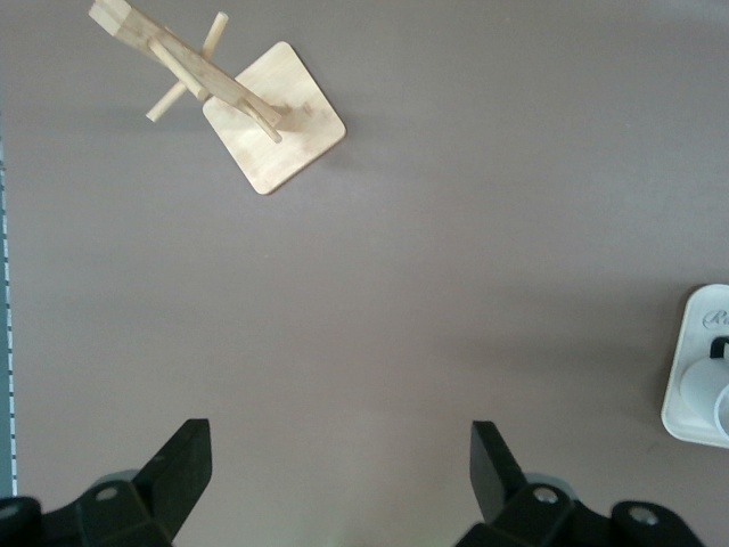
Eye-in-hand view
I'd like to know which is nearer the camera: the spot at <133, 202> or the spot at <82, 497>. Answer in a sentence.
Looking at the spot at <133, 202> and the spot at <82, 497>, the camera sits closer to the spot at <82, 497>.
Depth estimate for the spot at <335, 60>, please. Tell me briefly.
The spot at <335, 60> is at a depth of 62.5 cm.
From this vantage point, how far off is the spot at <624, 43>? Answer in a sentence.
The range from the camera to the spot at <624, 43> is 57.1 cm.
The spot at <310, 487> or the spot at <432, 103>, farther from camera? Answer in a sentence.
Looking at the spot at <310, 487> and the spot at <432, 103>, the one further back is the spot at <310, 487>.
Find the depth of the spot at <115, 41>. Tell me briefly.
The spot at <115, 41> sits 66.7 cm from the camera.
